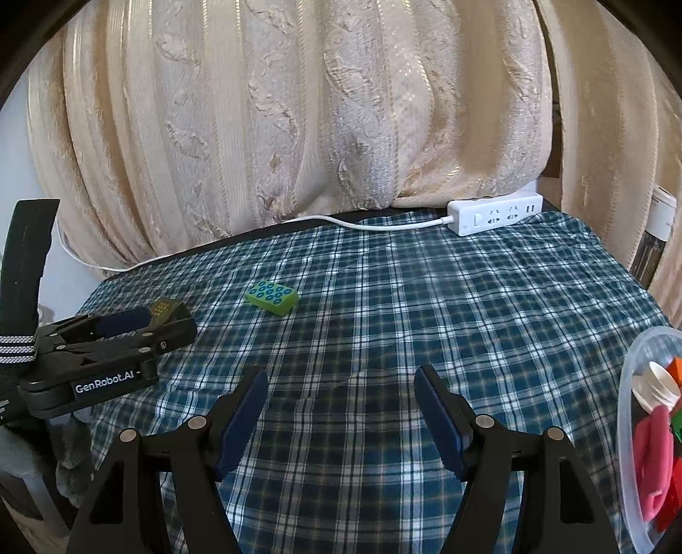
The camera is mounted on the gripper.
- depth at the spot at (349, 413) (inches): 7.0
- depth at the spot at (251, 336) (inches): 10.4
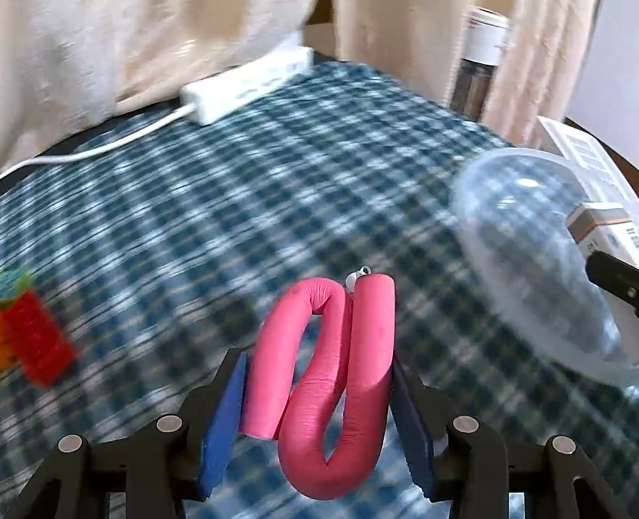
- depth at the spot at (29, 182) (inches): 11.4
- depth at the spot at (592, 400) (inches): 6.2
